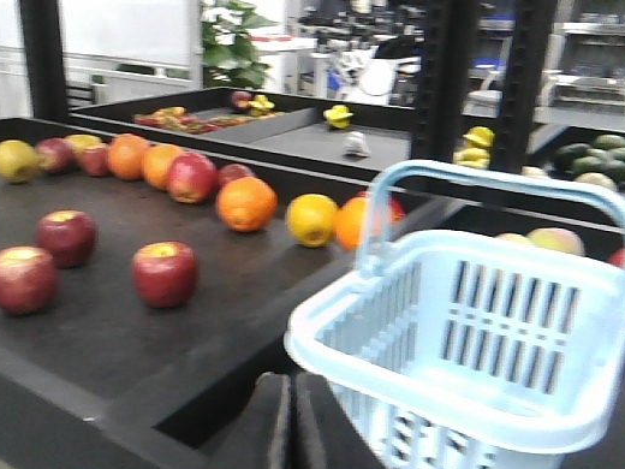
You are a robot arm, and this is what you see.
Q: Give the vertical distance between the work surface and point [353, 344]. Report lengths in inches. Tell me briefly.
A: It's 4.1 inches up.
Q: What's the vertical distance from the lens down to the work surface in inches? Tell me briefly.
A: The camera is at 13.9 inches.
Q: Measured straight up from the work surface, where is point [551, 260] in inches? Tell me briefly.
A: Its height is 5.8 inches.
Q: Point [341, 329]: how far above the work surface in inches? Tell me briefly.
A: Its height is 5.0 inches.
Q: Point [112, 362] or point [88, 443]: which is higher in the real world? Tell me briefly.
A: Point [88, 443] is higher.
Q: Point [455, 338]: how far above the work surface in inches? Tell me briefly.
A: It's 1.9 inches up.
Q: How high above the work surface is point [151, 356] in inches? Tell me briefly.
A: Its height is 0.0 inches.
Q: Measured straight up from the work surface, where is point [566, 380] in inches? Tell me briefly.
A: Its height is 1.7 inches.
